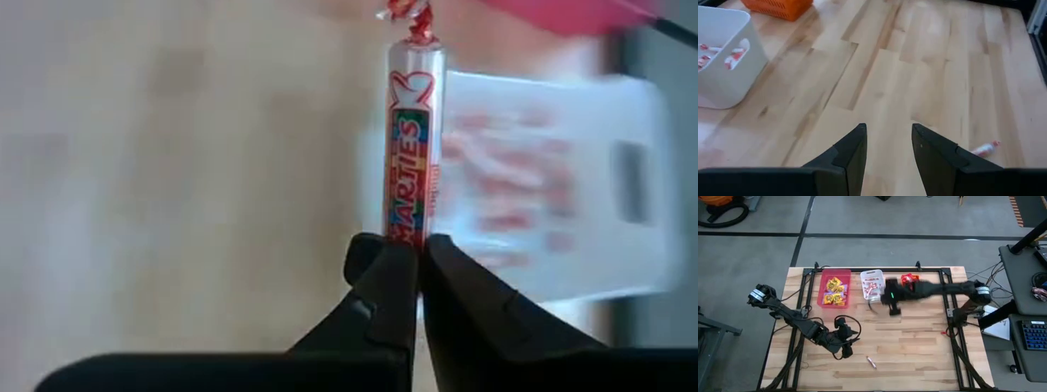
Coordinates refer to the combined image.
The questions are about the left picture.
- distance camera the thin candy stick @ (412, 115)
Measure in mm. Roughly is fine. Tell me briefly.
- Close to 105 mm.
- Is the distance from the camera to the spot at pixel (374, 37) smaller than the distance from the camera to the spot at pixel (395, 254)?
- no
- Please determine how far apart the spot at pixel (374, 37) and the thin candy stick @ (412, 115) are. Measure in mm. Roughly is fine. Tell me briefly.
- Best guess: 227 mm.
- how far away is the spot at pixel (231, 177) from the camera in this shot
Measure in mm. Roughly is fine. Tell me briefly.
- 272 mm from the camera.
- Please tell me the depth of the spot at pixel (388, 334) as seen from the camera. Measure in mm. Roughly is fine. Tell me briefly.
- The spot at pixel (388, 334) sits about 63 mm away.
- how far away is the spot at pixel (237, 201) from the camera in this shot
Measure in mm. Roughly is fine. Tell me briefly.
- It's 273 mm away.
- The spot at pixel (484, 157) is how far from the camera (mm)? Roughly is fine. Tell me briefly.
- 320 mm from the camera.
